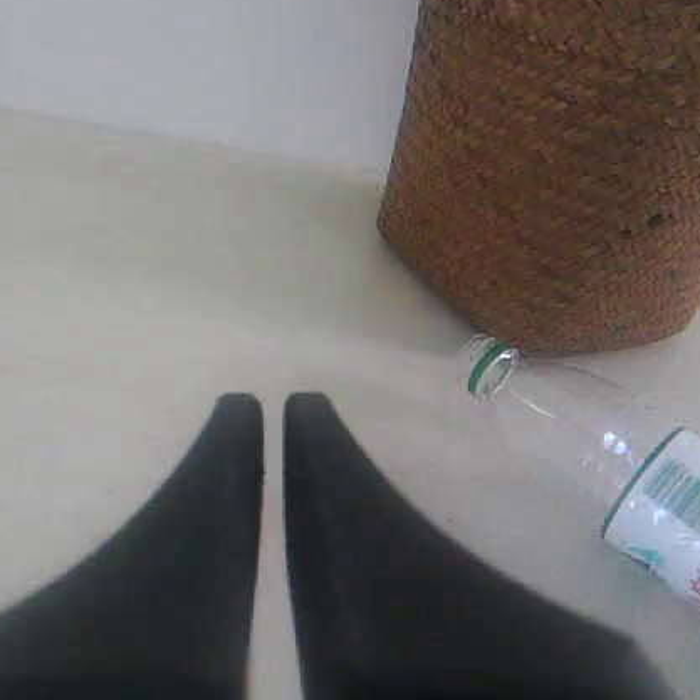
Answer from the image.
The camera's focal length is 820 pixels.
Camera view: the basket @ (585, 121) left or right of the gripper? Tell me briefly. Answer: The answer is right.
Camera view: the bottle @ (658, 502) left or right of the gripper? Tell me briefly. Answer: The answer is right.
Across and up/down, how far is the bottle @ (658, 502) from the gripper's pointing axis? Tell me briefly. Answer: Move the gripper 0.161 m right and 0.150 m down.
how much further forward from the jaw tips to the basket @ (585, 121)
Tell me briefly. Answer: Around 0.308 m to go.
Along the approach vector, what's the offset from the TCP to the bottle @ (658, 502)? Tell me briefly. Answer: 0.196 m ahead.
